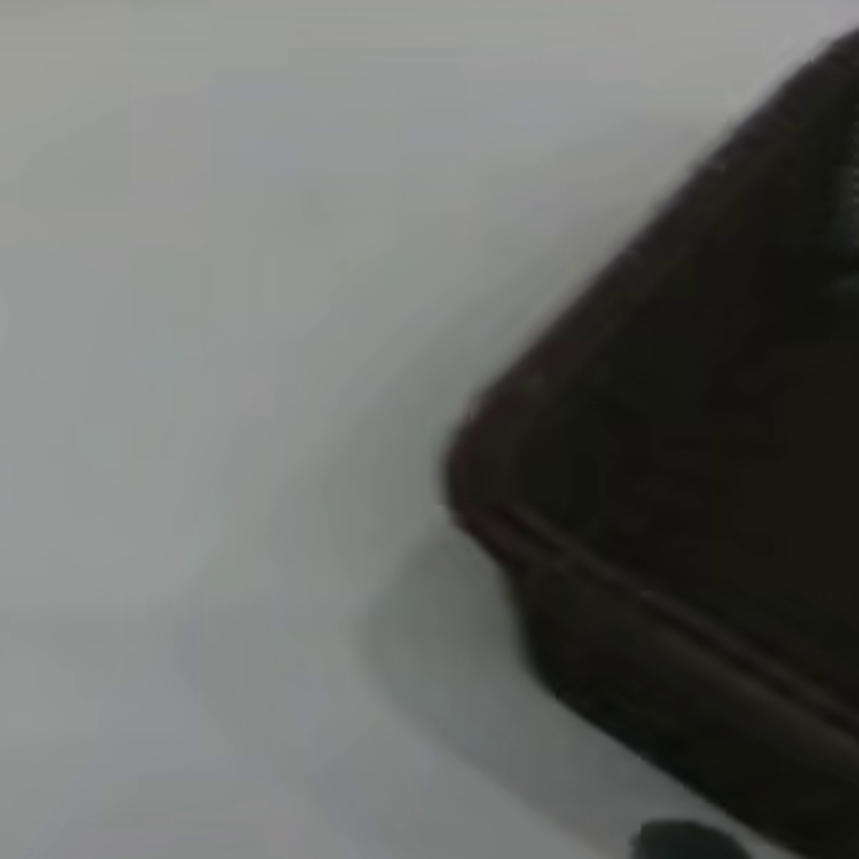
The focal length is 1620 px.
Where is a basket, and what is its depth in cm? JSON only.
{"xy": [700, 658], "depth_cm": 41.8}
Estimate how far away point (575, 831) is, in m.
0.49
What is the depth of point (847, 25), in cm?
71.4
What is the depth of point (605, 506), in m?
0.53
